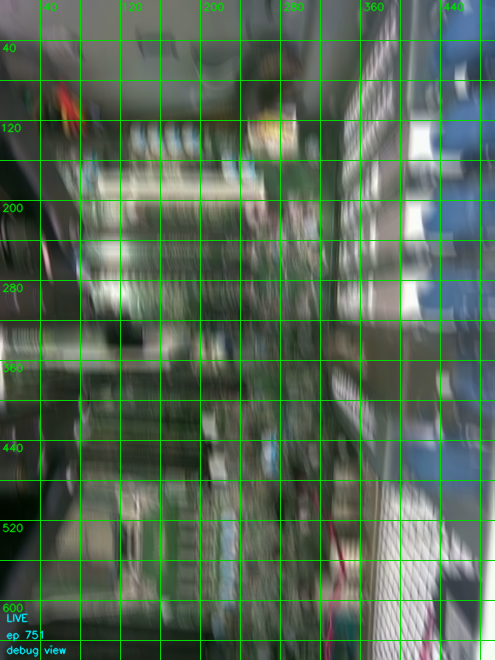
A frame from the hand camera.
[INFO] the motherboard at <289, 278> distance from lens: 0.218 m.
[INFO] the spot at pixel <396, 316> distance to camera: 0.116 m.
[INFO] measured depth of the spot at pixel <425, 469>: 0.101 m.
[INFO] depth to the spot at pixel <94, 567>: 0.232 m.
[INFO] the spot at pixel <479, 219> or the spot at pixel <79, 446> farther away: The spot at pixel <79, 446>.
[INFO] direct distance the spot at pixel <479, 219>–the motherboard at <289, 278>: 0.130 m.
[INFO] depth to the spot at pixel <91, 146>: 0.208 m.
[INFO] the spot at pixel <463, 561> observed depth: 0.105 m.
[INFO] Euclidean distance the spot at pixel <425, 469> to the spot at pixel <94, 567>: 0.212 m.
